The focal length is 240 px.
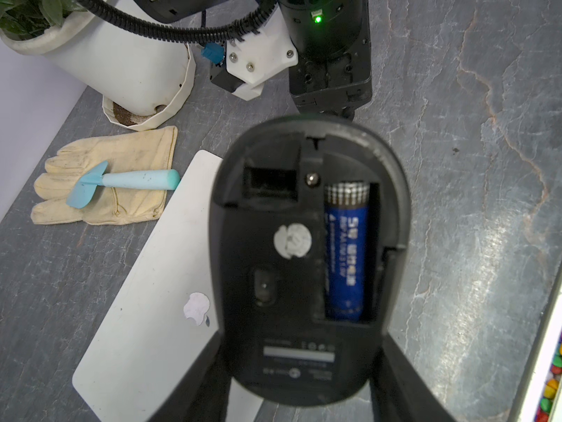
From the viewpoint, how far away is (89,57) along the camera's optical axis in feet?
0.885

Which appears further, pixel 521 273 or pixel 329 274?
pixel 521 273

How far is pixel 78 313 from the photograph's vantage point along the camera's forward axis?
333mm

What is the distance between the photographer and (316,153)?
0.199 feet

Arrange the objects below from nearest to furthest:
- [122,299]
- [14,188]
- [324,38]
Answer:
[324,38] → [122,299] → [14,188]

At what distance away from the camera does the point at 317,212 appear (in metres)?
0.063

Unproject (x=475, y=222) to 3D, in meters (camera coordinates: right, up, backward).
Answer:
(0.184, -0.010, -0.213)

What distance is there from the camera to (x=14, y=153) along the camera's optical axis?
431 mm

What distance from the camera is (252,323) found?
7.3cm

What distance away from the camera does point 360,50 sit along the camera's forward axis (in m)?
0.163

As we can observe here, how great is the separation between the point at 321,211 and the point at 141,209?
333mm

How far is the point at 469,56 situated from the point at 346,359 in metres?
0.330

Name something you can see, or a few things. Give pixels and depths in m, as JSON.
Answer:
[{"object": "mouse", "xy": [309, 233], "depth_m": 0.064}]

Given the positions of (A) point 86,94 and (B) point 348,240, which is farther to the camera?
(A) point 86,94

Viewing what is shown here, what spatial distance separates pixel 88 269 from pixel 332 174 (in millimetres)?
409

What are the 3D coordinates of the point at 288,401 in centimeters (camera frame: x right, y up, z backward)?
(0.3, -5.8, -7.8)

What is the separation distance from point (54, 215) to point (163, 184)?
20.5 cm

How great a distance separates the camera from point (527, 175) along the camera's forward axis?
20.8cm
